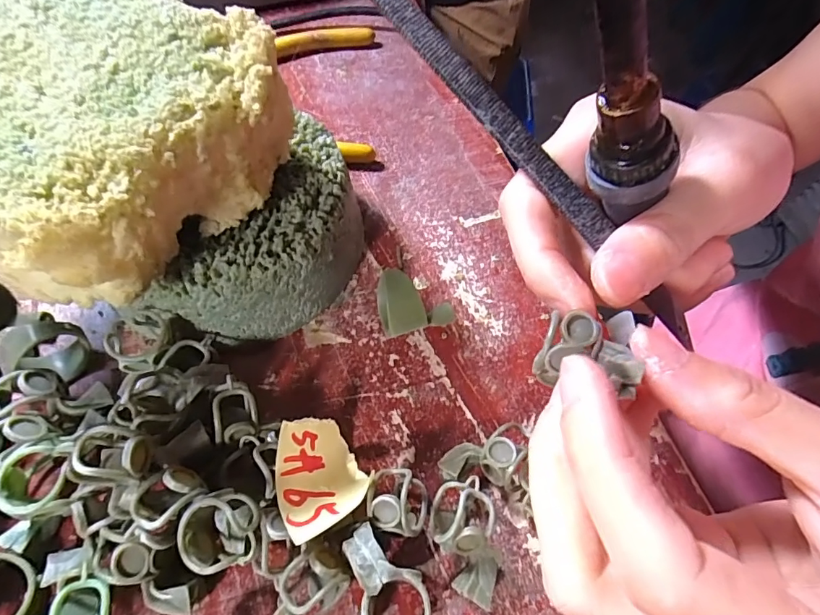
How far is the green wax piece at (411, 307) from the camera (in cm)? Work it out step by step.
Edge pixels: (377, 306), (453, 307)
True size ≈ 3.1 cm
Size in pixels = √((453 - 377)² + (307 - 306)²) = 76 px
Focal length ≈ 450 px
Distance = focal length × true size / size in pixels = 450 × 3.1 / 76 = 18.4 cm
